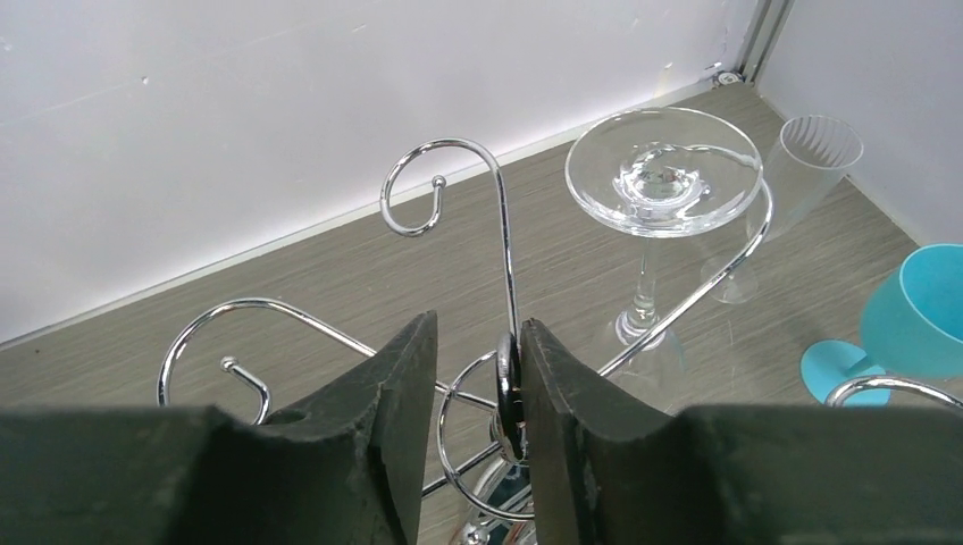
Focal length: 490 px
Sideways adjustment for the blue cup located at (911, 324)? Right by 294 mm.
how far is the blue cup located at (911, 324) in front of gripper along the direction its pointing 103 mm.
